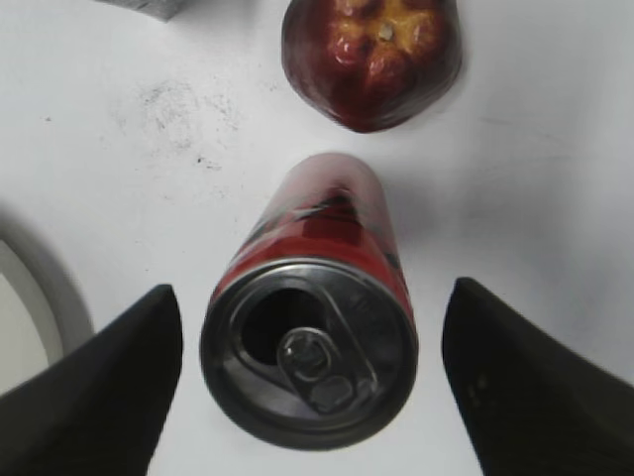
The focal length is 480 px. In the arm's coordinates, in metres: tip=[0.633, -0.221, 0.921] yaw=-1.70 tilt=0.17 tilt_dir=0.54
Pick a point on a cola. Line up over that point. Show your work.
Cola: pixel (312, 342)
Where the gripper would land: (314, 322)
Offset right in the image: about 0.000 m
Offset up in the image: about -0.003 m
Image right, in the arm's axes = (cos(yaw), sin(yaw)) = (cos(-1.70), sin(-1.70)) = (-0.129, -0.992)
Image up, in the arm's axes = (-sin(yaw), cos(yaw)) = (0.992, -0.129)
Move = offset right * image right + offset up * image up = 0.000 * (-0.129, -0.992) + (-0.003) * (0.992, -0.129) = (-0.003, 0.000) m
Goal = tip + move = (0.633, -0.221) + (-0.003, 0.000) = (0.630, -0.221) m
Distance to move = sqrt((-0.003)^2 + 0.000^2) = 0.003 m
Lined up before moving (within 0.02 m)? 0.003 < 0.02, so yes
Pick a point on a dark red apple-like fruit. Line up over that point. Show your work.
Dark red apple-like fruit: pixel (371, 55)
Where the gripper would land: (314, 322)
Offset right in the image: about 0.014 m
Offset up in the image: about 0.064 m
Image right, in the arm's axes = (cos(yaw), sin(yaw)) = (cos(-1.70), sin(-1.70)) = (-0.129, -0.992)
Image up, in the arm's axes = (-sin(yaw), cos(yaw)) = (0.992, -0.129)
Move = offset right * image right + offset up * image up = 0.014 * (-0.129, -0.992) + 0.064 * (0.992, -0.129) = (0.062, -0.022) m
Goal = tip + move = (0.633, -0.221) + (0.062, -0.022) = (0.695, -0.243) m
Distance to move = sqrt(0.062^2 + (-0.022)^2) = 0.066 m
Lined up before moving (within 0.02 m)? 0.066 >= 0.02, so no
